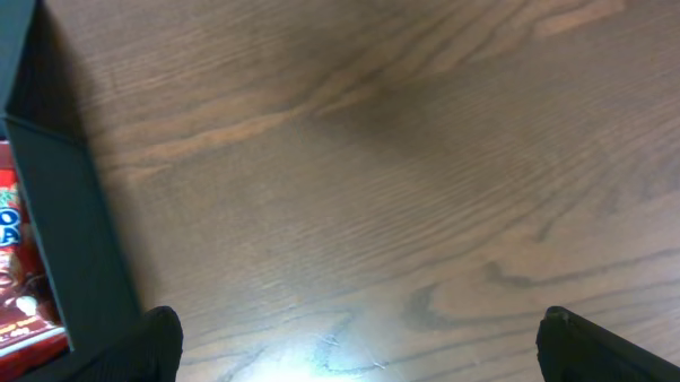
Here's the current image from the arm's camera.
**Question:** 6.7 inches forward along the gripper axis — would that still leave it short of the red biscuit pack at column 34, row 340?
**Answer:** No

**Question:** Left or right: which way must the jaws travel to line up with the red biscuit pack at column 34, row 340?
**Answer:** Left

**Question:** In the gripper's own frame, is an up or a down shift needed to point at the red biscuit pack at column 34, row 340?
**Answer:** Down

